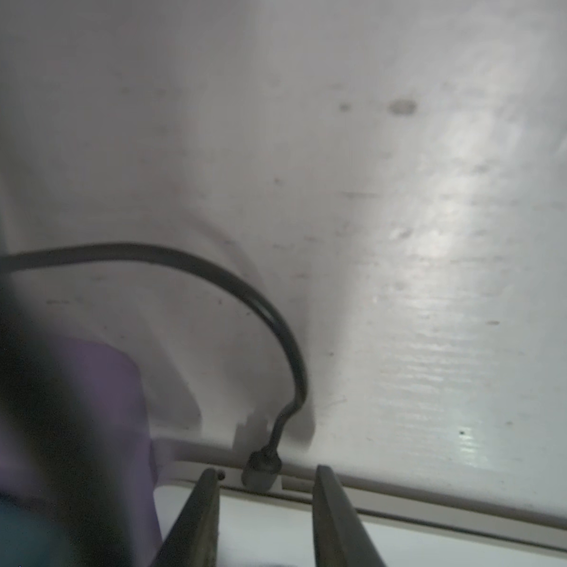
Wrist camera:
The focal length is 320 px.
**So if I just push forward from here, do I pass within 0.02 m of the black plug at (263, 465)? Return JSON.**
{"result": true}

